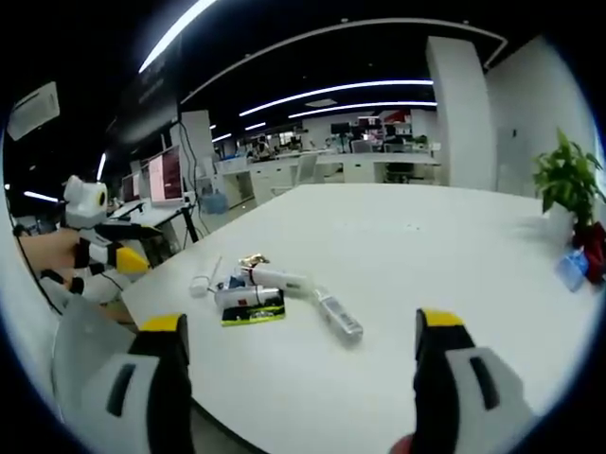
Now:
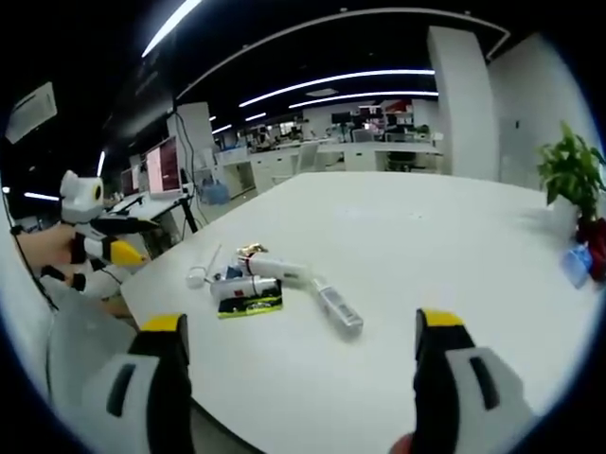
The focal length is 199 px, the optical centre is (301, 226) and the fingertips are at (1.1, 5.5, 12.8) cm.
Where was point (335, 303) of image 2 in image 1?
[337, 312]
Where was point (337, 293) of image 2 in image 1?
[338, 303]
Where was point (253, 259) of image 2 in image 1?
[256, 270]
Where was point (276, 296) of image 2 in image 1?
[278, 305]
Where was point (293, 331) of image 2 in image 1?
[295, 339]
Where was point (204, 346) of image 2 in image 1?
[208, 352]
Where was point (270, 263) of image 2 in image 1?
[272, 274]
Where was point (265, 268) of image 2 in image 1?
[268, 278]
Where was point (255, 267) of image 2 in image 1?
[258, 277]
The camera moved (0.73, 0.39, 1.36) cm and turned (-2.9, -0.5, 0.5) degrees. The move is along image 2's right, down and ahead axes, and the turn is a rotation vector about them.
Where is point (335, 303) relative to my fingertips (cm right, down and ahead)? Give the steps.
Match in image 1: (337, 312)
Lens distortion: small
Without the rotation = (337, 312) rotated by (2.9, 0.5, -0.5) degrees = (339, 300)
Disparity in x = 339 − 335 = 4 px, too small to triangulate
Depth by eye ≈ 25.7 cm
Right of the camera ≈ 4.8 cm
Down from the camera ≈ 10.7 cm
From the fingertips = (right, down, depth) − fingertips = (4.8, 10.7, 25.7) − (1.1, 5.5, 12.8) = (3.7, 5.2, 12.9) cm
Would closing now pinch that exact spot? no
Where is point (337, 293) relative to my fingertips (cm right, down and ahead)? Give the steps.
Match in image 1: (338, 303)
Lens distortion: small
Without the rotation = (338, 303) rotated by (2.9, 0.5, -0.5) degrees = (340, 291)
Disparity in x = 340 − 337 = 3 px, too small to triangulate
Depth by eye ≈ 27.4 cm
Right of the camera ≈ 5.3 cm
Down from the camera ≈ 9.8 cm
From the fingertips = (right, down, depth) − fingertips = (5.3, 9.8, 27.4) − (1.1, 5.5, 12.8) = (4.2, 4.3, 14.6) cm
Would closing now pinch that exact spot? no
